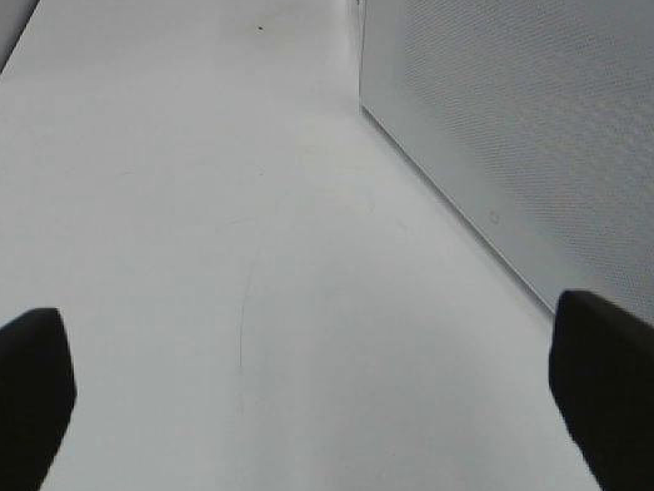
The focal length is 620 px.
Tell me how far into the scene the spot at (x=575, y=133) sits, measured from the camera. Answer in centimetres. Digits only.
Answer:
32.6
Say whether the spot at (x=585, y=189) is located less than 16 cm from the camera that shot this.
Answer:
no
If you measured straight from the spot at (x=519, y=376) to the spot at (x=16, y=54) with a ruler, what would you get? Answer in centimetres. Digits only.
Answer:
54.2
Tell me the distance between the spot at (x=19, y=356) and the spot at (x=454, y=182). Answer in centimetres. Digits only.
Answer:
38.7
What distance is the spot at (x=543, y=238) from the camera at? Answer in centimetres. Digits only.
Answer:
38.8
I want to know how far the spot at (x=19, y=356) is from the camera. Answer in centimetres. Digits only.
Answer:
10.2
